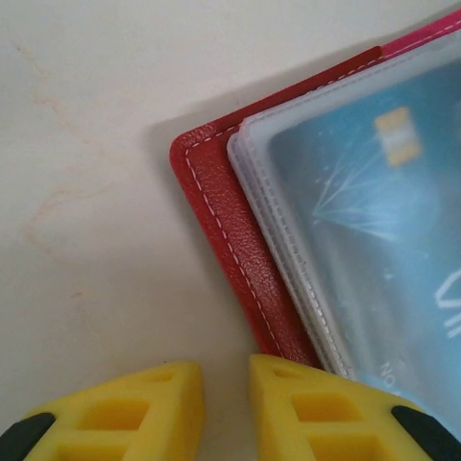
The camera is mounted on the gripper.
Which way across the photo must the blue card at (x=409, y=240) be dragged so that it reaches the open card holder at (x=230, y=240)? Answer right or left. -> left
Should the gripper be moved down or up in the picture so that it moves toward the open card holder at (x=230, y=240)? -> up
